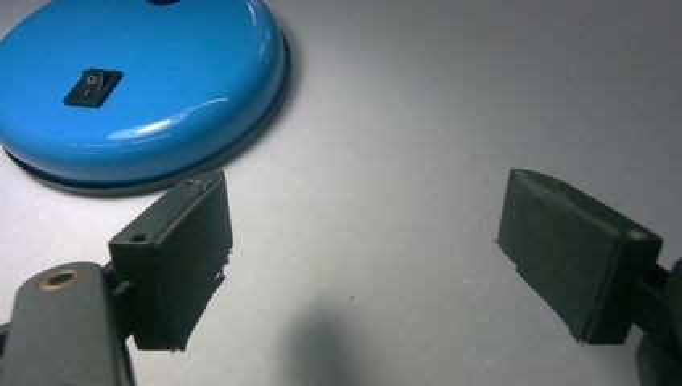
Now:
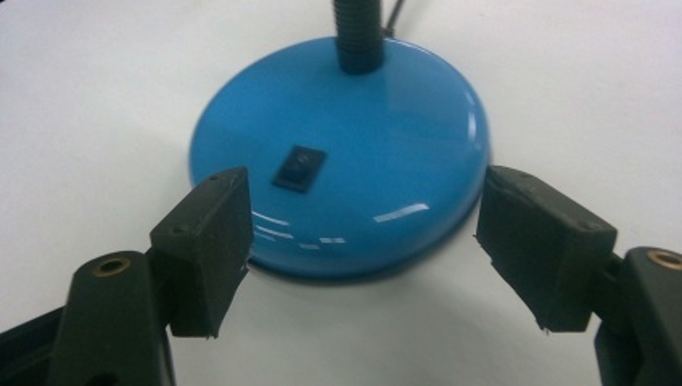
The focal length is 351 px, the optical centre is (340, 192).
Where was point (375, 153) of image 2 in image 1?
[171, 68]
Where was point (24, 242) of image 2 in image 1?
out of view
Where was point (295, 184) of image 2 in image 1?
[87, 100]
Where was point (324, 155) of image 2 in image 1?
[120, 74]
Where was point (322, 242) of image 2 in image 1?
[112, 149]
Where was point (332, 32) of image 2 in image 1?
out of view
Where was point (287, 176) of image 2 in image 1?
[79, 95]
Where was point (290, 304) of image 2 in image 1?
[99, 217]
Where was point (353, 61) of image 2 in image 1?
out of view
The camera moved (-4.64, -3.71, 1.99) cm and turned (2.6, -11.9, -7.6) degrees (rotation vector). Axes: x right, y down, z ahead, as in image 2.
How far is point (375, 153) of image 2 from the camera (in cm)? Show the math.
Match in image 1: (171, 68)
Lens distortion: small
Without the rotation = (171, 68) rotated by (-2.6, 11.9, 7.6) degrees = (270, 78)
Shift in x = 270 − 375 = -105 px
Pixels from centre = 270 − 340 = -70 px
Depth = (focal length × move right − pixels from centre × move ahead) ÷ shift = (351 × (-4.64) − (-70) × 1.99) ÷ (-105) = (-1628.64 − (-139.3)) ÷ (-105) = -1489.34 ÷ (-105) = 14.2 cm
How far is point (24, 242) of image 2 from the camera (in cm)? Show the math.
Match in image 1: out of view, so can't triangulate
Depth by eye ≈ 16.2 cm
